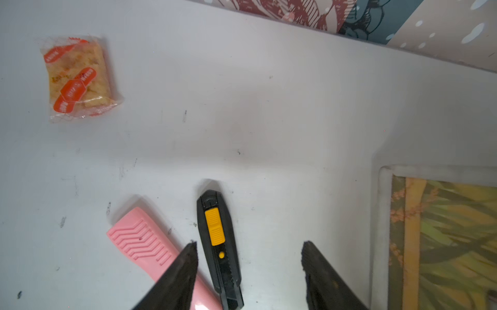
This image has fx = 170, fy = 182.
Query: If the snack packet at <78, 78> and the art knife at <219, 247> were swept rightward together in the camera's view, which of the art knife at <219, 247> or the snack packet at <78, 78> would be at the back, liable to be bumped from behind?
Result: the snack packet
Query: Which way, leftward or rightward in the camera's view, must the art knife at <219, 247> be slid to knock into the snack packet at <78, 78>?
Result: leftward
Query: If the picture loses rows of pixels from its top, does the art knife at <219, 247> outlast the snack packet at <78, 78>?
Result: yes
